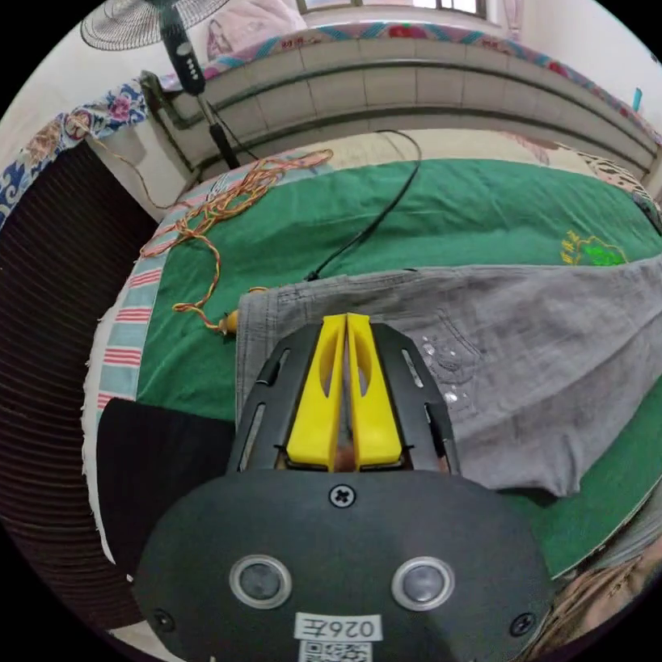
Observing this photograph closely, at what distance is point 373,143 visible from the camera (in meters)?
0.440

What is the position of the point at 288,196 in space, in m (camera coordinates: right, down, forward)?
(-0.084, -0.255, 0.388)

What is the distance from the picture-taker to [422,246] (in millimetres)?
310

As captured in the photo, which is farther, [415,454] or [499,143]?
[499,143]

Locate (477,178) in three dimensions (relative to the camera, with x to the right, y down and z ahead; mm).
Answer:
(272, -290, 315)

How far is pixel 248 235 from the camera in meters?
0.373

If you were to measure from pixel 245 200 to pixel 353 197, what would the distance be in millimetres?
232

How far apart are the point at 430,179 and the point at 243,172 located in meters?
0.480

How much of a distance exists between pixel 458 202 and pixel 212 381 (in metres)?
0.476

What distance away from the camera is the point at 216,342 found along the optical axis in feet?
1.038

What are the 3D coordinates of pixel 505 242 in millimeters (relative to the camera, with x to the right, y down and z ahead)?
(276, -141, 278)

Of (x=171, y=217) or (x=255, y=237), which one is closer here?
(x=255, y=237)

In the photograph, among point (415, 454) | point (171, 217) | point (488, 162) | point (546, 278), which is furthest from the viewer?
point (171, 217)

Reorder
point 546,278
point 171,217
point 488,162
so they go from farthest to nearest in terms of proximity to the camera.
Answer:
point 171,217 > point 488,162 > point 546,278

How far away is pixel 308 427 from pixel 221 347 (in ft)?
0.932

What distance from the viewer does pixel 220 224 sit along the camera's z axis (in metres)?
0.399

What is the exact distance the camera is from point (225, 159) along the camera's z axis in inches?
25.96

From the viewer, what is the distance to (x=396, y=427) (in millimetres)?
70

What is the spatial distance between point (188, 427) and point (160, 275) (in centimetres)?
33.3

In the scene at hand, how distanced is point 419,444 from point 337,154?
593 mm

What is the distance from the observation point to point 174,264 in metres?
0.397

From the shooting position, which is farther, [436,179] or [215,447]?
[436,179]

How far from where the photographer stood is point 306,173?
0.437 m
